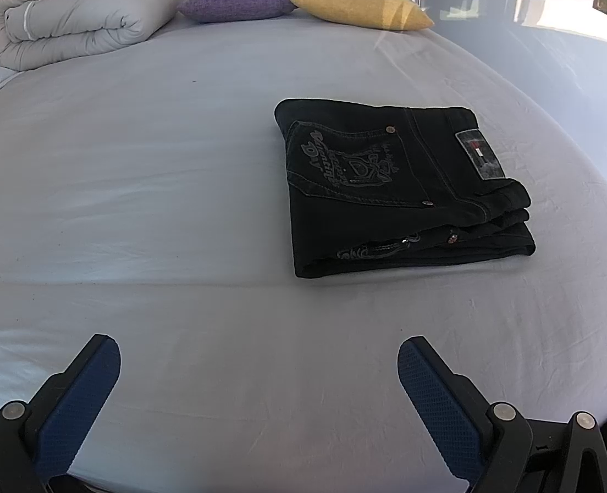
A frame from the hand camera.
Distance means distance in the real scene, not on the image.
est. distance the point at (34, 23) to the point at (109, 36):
30.9 cm
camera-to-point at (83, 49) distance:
76.2 cm
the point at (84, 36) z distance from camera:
73.8 cm
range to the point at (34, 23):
65.7 cm
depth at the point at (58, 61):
77.1 cm
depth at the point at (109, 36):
75.3 cm
